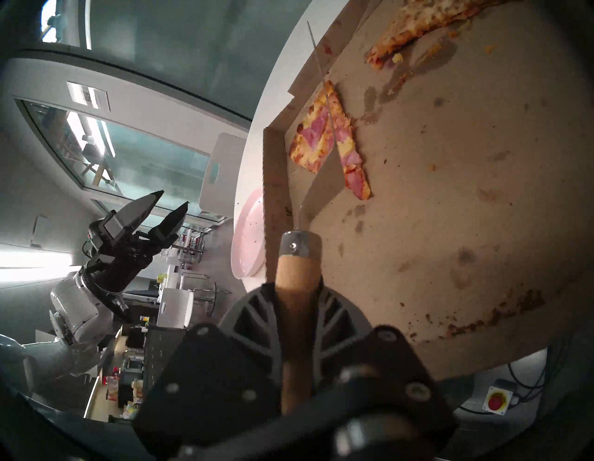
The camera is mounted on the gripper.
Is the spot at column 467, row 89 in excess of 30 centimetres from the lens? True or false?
false
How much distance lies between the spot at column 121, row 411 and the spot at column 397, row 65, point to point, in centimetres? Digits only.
379
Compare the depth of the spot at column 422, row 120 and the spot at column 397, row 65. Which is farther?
spot at column 397, row 65
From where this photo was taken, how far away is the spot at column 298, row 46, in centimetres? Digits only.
56
